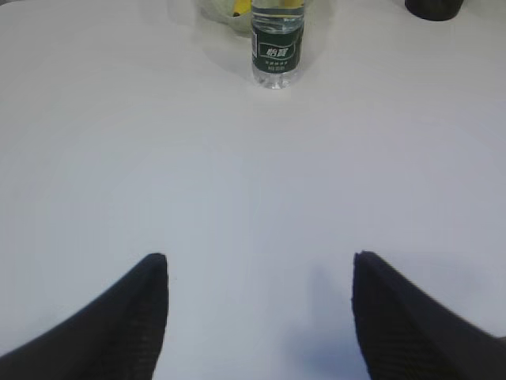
To line up on the bottle at (277, 19), the camera view shows the gripper should go up.
In the gripper's camera frame, the direction toward the dark green label is up.
From the hand's current position, the dark green label is to the right.
The approach depth from the fingertips to the dark green label is about 362 millimeters.
The remaining forward travel before the fingers are even with the bottle at (277, 19) is 344 millimeters.
In this image, the bottle at (277, 19) sits on the gripper's right.
